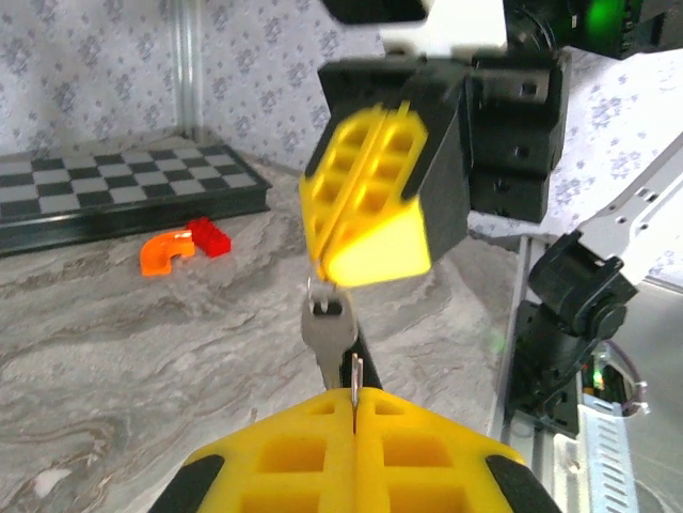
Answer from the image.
Give me the depth of the key near [329, 333]. Give it in meters. Answer in JSON.
=> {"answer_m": 0.145}
dist the key near [329, 333] to the spot at [626, 496]? Give it in meters. Answer in JSON.
=> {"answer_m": 0.376}
Depth reading at the spot at [574, 291]? Give it in meters. Answer in JSON.
=> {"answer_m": 0.388}
Which is closest to the camera between the spot at [626, 496] and the spot at [61, 145]? Answer in JSON.
=> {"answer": "spot at [626, 496]"}
Estimate the camera's range to the spot at [148, 399]. Give it in meters. Answer in JSON.
=> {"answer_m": 0.362}
How far into the scene is the spot at [271, 370], counting from the camera? Give it in meters. Answer in JSON.
=> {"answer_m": 0.409}
Which of these is closer to the viewer: the spot at [148, 17] or the spot at [638, 316]? Answer in JSON.
=> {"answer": "spot at [638, 316]"}
Find the real distance, not the image one, between the spot at [638, 316] and the spot at [148, 399]. Give it in meters. Answer in JSON.
=> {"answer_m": 0.629}
